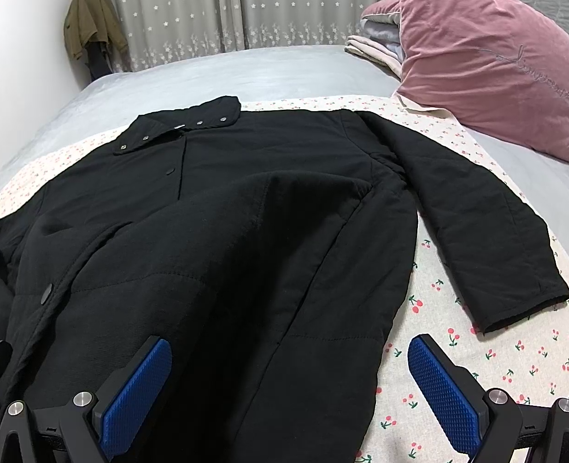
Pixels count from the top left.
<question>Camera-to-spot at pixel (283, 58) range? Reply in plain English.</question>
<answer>From the viewpoint of this photo, the spot at pixel (283, 58) is 966 mm away.</answer>
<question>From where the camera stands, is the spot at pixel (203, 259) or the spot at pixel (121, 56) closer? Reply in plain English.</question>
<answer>Comparing the spot at pixel (203, 259) and the spot at pixel (121, 56), the smaller distance from the camera belongs to the spot at pixel (203, 259).</answer>
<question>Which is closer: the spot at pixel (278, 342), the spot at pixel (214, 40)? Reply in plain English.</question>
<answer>Of the spot at pixel (278, 342) and the spot at pixel (214, 40), nearest the camera position is the spot at pixel (278, 342).</answer>
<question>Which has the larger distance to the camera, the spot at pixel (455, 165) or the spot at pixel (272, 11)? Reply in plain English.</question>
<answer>Of the spot at pixel (455, 165) and the spot at pixel (272, 11), the camera is farther from the spot at pixel (272, 11).</answer>
